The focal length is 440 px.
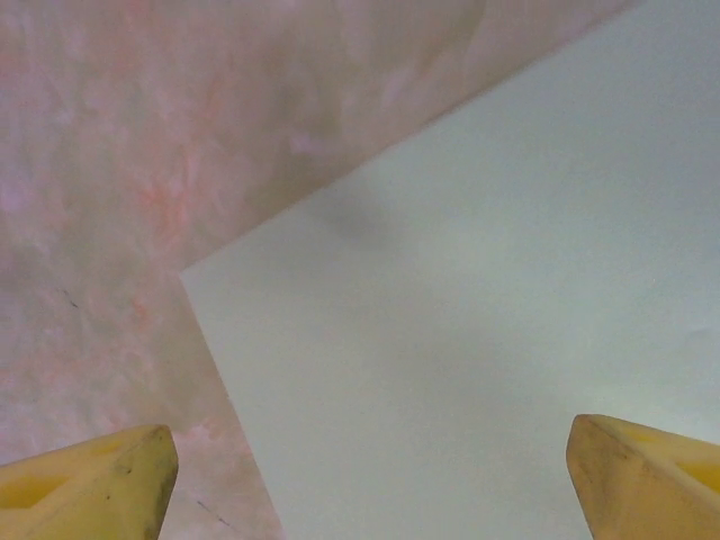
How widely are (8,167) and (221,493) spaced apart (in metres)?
0.189

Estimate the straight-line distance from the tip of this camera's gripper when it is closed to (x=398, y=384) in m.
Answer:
0.041

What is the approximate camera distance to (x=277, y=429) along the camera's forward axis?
15.9cm

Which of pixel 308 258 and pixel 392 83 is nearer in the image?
pixel 392 83

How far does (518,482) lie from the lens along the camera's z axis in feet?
0.395

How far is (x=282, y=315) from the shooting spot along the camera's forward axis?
14.9cm

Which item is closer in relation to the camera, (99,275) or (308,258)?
(308,258)

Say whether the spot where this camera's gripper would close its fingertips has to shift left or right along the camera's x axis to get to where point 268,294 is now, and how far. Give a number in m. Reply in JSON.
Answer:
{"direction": "left", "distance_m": 0.034}

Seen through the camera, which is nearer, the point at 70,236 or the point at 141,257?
the point at 141,257

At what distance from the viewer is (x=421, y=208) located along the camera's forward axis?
120mm

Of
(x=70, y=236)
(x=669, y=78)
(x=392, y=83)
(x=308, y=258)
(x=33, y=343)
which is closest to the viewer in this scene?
(x=669, y=78)

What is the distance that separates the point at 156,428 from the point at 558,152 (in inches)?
4.22

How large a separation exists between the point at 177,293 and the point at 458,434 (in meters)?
0.118

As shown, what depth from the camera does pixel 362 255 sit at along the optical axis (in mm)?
131

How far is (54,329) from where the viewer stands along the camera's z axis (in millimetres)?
221

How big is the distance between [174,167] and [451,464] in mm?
139

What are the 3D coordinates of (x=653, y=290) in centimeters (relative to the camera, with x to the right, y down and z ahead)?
(6.6, 0.5, 9.8)

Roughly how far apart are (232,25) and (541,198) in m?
0.110

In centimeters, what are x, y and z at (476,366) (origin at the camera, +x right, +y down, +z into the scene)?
(3.1, 2.6, 12.1)

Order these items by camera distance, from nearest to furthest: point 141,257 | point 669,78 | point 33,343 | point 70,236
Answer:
point 669,78
point 141,257
point 70,236
point 33,343

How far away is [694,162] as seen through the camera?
91 millimetres

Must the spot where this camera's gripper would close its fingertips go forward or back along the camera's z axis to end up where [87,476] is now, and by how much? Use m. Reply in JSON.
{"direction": "back", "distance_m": 0.023}

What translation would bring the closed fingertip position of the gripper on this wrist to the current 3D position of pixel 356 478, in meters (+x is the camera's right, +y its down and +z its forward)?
(-0.004, 0.033, 0.054)

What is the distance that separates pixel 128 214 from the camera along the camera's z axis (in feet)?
0.586

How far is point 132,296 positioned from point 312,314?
9.3cm

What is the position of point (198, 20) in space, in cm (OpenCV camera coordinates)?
(-5.5, -8.4, 14.5)

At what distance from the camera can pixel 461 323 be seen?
12.0cm
